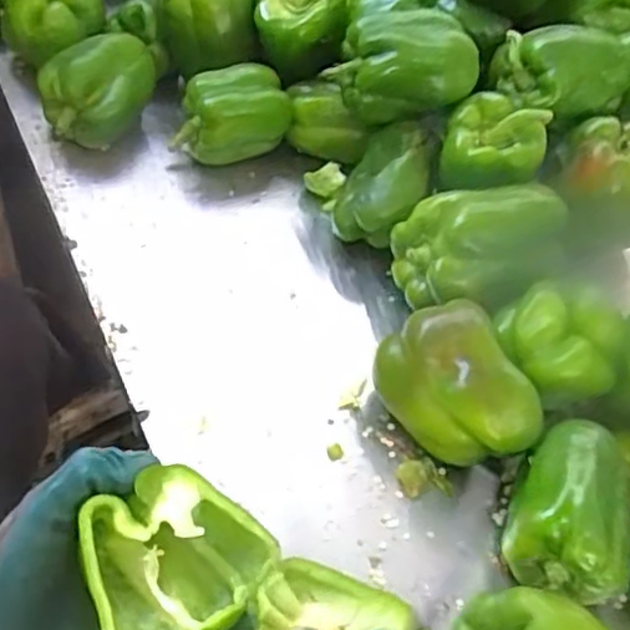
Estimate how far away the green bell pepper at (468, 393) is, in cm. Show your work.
Opposite edges: (413, 313), (506, 457)
Real size ≈ 11.4 cm
Size in pixels = √((506 − 413)² + (457 − 313)²) = 171 px
Focal length ≈ 790 px
Distance from the camera = focal length × real size / size in pixels = 790 × 11.4 / 171 = 52.7 cm
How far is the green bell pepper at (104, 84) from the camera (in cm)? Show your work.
Opposite edges: (36, 82), (157, 82)
Real size ≈ 10.7 cm
Size in pixels = 157 − 36 = 121 px
Distance from the camera = focal length × real size / size in pixels = 790 × 10.7 / 121 = 69.9 cm
